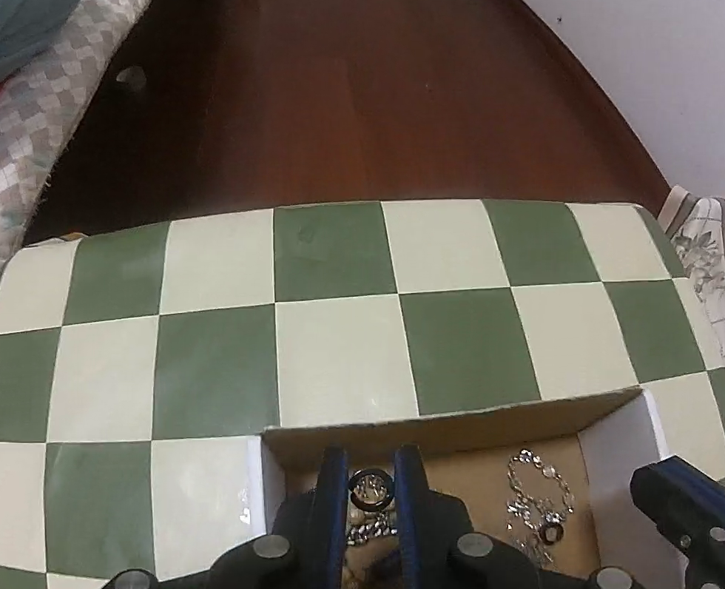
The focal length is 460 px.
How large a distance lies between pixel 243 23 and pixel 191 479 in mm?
1591

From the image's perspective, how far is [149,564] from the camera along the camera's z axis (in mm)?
189

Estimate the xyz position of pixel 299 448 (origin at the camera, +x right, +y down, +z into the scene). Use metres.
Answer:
(-0.027, 0.064, 0.181)

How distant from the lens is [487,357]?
0.263 metres

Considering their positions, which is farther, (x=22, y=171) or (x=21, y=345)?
(x=22, y=171)

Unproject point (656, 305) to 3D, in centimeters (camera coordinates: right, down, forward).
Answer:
(22.2, 0.3, 29.1)

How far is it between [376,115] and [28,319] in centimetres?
97.7

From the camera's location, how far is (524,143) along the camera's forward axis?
107.1 centimetres

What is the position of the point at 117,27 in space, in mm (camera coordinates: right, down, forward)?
(-395, -446, 566)

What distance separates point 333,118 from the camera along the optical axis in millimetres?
1064

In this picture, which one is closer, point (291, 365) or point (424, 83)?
point (291, 365)

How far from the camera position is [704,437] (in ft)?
0.782

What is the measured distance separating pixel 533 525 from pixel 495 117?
1.118 metres

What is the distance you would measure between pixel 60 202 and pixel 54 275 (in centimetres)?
82.5

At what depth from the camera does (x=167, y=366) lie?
0.249 meters

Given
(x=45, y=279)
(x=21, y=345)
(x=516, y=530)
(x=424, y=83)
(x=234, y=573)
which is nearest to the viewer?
(x=234, y=573)

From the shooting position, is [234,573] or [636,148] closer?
[234,573]

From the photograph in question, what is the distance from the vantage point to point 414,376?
254mm

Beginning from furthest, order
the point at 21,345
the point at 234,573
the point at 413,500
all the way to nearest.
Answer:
the point at 21,345
the point at 413,500
the point at 234,573

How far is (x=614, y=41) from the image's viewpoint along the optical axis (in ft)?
3.324

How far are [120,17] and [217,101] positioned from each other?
0.510 metres

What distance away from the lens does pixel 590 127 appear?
1150 millimetres

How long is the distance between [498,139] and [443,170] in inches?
8.33
